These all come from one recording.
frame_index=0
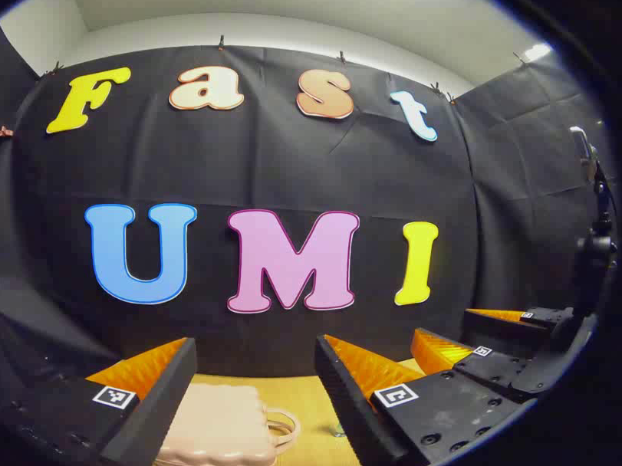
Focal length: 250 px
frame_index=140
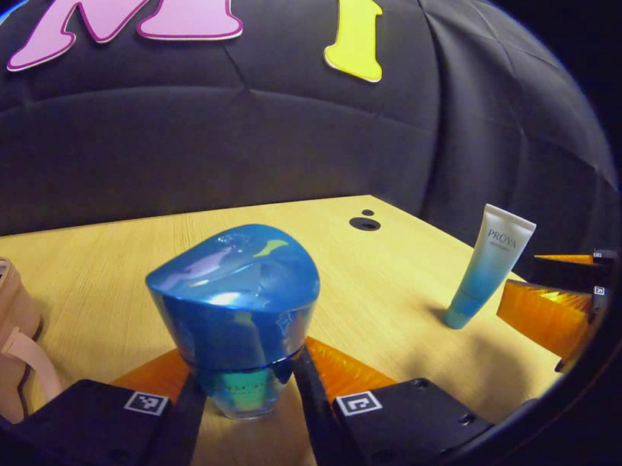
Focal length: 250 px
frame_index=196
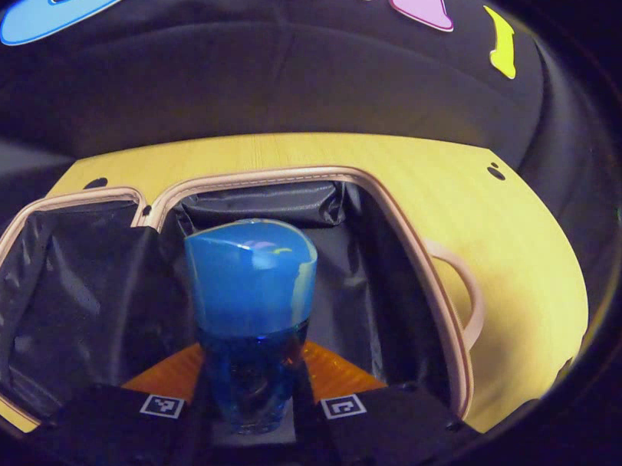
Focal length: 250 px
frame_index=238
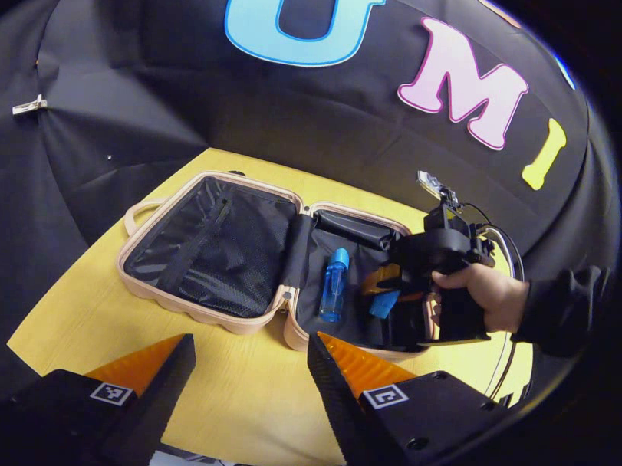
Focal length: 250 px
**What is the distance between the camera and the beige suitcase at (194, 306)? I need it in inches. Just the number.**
10.3

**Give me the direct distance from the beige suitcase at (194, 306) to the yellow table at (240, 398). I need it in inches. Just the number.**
6.0

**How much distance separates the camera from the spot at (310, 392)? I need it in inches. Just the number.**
10.6

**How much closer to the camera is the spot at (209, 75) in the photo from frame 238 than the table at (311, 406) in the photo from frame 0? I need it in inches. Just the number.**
5.2

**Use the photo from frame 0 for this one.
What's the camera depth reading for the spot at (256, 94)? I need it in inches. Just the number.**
26.3

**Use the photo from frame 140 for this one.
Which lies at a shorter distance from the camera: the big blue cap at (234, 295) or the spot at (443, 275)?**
big blue cap at (234, 295)

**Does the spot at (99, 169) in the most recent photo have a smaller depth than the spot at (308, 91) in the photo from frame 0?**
yes

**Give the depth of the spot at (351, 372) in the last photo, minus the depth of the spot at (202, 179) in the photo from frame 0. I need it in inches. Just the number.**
-19.7

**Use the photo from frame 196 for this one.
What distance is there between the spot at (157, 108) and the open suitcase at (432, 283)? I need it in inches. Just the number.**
17.7

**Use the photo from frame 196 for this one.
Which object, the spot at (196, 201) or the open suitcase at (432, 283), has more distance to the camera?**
spot at (196, 201)

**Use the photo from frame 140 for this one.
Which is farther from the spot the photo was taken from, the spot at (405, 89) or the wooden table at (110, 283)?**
spot at (405, 89)

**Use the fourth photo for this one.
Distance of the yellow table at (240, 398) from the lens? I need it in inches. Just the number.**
9.2

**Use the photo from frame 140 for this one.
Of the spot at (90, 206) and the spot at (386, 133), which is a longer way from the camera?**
spot at (386, 133)

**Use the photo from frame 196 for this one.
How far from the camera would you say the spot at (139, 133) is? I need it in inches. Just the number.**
13.1

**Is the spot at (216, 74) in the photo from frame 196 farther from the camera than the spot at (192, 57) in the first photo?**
no

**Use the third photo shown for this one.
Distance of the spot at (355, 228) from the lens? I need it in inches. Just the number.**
10.8

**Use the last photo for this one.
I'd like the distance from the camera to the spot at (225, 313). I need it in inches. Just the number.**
10.9

